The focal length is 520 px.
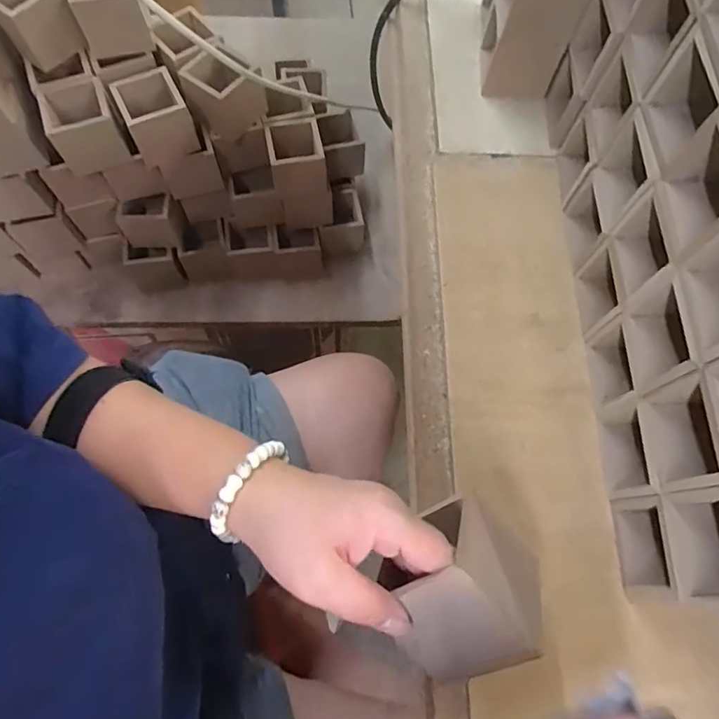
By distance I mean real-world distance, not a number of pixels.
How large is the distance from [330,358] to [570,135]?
12.20 inches

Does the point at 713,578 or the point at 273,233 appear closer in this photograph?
the point at 713,578

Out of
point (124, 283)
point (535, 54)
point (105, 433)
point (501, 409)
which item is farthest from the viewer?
point (124, 283)

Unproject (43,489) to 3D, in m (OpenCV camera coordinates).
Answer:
(-0.136, 0.055, 0.225)

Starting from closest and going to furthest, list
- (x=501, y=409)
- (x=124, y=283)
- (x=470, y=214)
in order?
(x=501, y=409) → (x=470, y=214) → (x=124, y=283)

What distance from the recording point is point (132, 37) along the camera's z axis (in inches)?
20.12

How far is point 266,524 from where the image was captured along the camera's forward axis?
249mm

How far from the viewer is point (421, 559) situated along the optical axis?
0.25 metres

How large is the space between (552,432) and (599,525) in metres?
0.07

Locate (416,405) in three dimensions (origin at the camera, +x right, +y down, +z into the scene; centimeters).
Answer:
(4.5, 3.5, 41.0)

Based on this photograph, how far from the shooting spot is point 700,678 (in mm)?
343

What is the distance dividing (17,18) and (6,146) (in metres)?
0.12

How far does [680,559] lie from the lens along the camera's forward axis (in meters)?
0.30

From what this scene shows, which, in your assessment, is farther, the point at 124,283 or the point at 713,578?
the point at 124,283

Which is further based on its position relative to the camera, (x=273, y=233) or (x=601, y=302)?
(x=273, y=233)

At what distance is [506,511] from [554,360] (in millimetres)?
122

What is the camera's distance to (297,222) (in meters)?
0.67

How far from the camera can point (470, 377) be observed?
1.311 feet

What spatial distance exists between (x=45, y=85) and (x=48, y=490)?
472 millimetres

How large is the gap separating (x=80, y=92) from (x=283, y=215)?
24.9 cm

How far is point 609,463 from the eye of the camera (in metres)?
0.38

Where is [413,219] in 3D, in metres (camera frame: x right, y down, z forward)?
(0.049, -0.129, 0.466)

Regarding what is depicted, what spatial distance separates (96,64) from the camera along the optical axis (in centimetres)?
52.0
